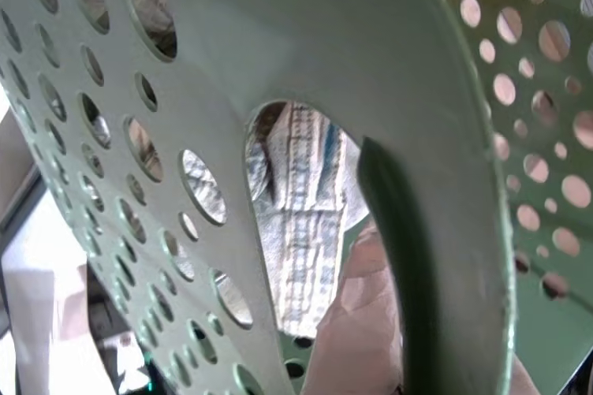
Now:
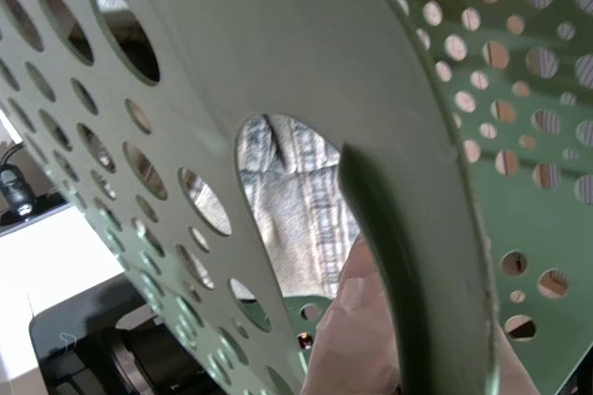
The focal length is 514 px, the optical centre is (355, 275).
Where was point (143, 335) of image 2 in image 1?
hidden
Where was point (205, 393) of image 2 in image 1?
hidden
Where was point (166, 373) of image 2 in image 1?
hidden
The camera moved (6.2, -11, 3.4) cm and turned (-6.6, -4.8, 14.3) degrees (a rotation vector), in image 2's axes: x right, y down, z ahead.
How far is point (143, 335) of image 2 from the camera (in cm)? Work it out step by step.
Match in image 1: hidden, so can't triangulate
Estimated depth ≈ 69.9 cm
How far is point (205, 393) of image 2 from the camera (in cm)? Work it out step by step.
Match in image 1: hidden, so can't triangulate
Estimated depth ≈ 77.0 cm
